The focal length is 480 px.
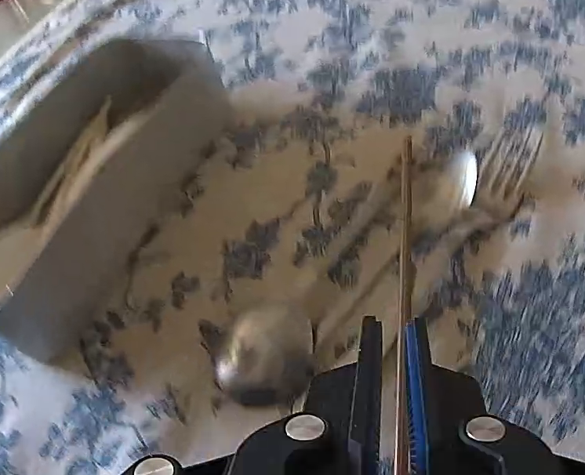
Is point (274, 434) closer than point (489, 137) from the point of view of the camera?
Yes

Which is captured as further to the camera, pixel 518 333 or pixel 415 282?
pixel 415 282

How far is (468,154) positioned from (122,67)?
26.0 centimetres

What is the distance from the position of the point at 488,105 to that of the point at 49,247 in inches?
9.85

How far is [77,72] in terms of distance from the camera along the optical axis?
1.037 feet

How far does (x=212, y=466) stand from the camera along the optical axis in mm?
81

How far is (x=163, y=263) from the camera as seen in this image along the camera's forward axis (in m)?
0.251

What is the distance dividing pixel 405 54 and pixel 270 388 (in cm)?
23.7

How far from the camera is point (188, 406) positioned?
20.0cm

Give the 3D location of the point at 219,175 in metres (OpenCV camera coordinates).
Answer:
(-0.043, -0.035, 0.280)

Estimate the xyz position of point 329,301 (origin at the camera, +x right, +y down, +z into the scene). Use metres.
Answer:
(0.016, 0.028, 0.213)

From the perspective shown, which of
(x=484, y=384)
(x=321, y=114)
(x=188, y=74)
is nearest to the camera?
(x=484, y=384)

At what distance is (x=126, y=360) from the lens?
0.726ft

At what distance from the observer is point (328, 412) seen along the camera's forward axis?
0.293ft

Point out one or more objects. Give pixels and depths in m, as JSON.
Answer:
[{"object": "large spoon bowl", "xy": [263, 352], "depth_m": 0.205}, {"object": "single thin metal chopstick", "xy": [406, 235], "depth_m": 0.216}]

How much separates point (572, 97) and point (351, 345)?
0.202 metres

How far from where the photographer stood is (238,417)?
0.191m

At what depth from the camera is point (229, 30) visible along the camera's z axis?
393 millimetres
